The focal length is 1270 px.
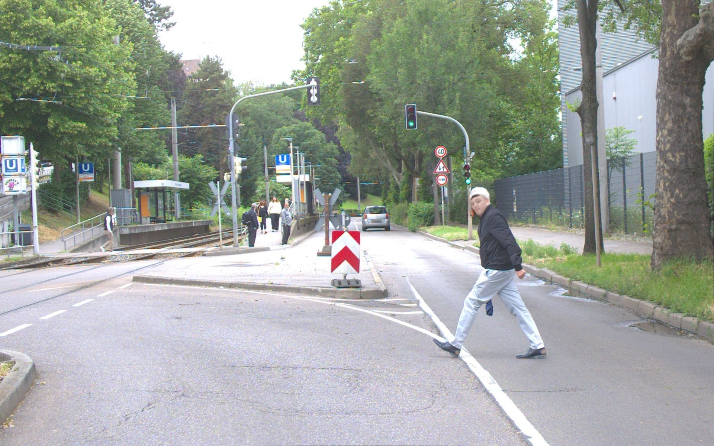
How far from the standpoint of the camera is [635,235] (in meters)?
40.0

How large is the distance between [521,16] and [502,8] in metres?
1.27

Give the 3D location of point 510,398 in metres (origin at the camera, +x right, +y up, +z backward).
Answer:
(1.25, -1.44, -10.23)

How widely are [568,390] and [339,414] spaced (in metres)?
2.36

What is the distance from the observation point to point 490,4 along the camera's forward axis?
7275 cm

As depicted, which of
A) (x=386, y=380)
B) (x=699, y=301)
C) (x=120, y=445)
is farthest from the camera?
(x=699, y=301)

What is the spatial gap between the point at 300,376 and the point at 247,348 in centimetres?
235

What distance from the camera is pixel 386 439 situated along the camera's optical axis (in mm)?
8334

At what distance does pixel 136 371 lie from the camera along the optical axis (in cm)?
1180

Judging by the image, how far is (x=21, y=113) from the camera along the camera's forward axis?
58834mm

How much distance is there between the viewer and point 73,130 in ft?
190

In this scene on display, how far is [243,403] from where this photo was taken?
9884 millimetres

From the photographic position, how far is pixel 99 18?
6136 cm

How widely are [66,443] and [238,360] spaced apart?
449 cm

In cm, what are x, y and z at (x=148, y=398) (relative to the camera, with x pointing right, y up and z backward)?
(-161, -141, -997)

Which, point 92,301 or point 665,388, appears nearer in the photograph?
point 665,388

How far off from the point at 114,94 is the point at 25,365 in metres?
50.3

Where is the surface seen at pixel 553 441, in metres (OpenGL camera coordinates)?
(1.32, -1.47, -8.45)

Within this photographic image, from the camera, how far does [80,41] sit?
57.7 metres

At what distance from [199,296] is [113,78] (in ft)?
133

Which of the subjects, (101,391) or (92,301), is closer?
(101,391)

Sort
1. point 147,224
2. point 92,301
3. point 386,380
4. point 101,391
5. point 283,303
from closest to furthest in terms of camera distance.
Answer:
point 101,391 → point 386,380 → point 283,303 → point 92,301 → point 147,224

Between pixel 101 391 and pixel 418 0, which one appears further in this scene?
pixel 418 0
